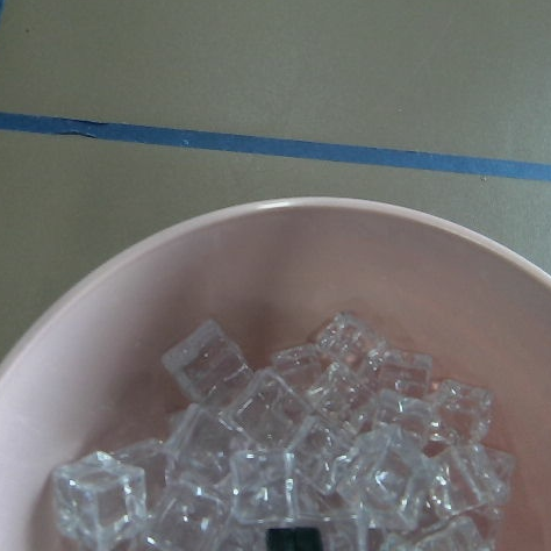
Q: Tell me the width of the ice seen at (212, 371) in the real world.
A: ~1.0 in
